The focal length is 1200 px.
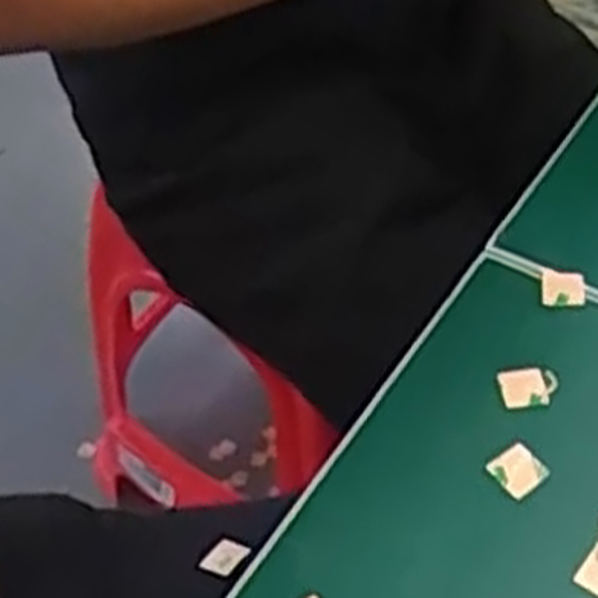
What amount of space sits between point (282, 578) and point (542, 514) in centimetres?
8.5

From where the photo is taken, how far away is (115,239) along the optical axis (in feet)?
3.288

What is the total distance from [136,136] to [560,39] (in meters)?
0.314

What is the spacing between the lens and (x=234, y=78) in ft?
2.433

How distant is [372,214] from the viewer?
0.721 metres

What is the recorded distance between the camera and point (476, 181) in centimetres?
76.3

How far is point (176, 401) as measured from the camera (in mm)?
1613

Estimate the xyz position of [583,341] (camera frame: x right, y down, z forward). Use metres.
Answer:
(0.102, 0.016, 0.429)

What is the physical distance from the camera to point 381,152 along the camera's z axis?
74.4cm

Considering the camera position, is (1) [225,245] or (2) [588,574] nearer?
(2) [588,574]

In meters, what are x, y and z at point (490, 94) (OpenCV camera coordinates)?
(0.128, -0.137, 0.790)

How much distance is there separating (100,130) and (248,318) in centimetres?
16.0

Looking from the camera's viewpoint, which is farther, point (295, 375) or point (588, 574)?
point (295, 375)

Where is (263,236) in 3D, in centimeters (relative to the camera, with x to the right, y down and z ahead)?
(-2.1, -3.9, 74.8)

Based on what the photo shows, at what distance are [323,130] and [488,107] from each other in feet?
0.394

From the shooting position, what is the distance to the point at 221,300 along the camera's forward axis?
81.7 cm

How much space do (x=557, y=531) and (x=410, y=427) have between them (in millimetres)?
59

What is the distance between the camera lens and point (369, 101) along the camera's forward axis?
0.777 meters

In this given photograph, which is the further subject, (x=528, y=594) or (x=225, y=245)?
(x=225, y=245)

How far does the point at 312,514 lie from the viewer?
1.265ft

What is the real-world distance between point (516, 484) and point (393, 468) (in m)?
0.040
